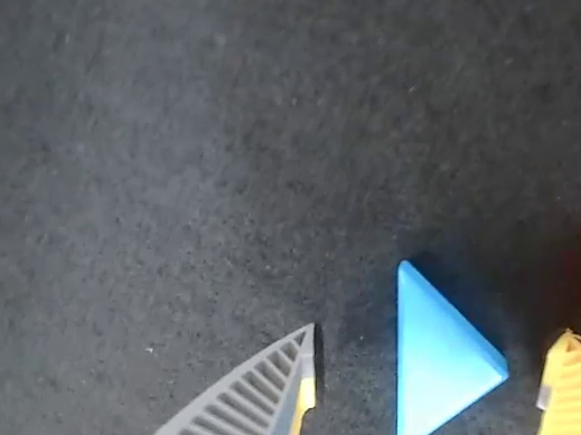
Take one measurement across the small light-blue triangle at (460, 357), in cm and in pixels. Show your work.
True size ≈ 2.4 cm
Opposite edges: (396, 357), (504, 357)
Apparent size = 504 - 396 = 108 px
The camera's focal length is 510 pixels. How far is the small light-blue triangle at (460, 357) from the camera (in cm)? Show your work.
Depth = focal length · true size / apparent size = 510 · 2.4 / 108 = 11.3 cm
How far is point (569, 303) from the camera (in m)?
0.11
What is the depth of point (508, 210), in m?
0.10
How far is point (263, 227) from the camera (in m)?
0.12
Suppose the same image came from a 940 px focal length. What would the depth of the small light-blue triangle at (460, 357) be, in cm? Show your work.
Depth = focal length · true size / apparent size = 940 · 2.4 / 108 = 20.9 cm
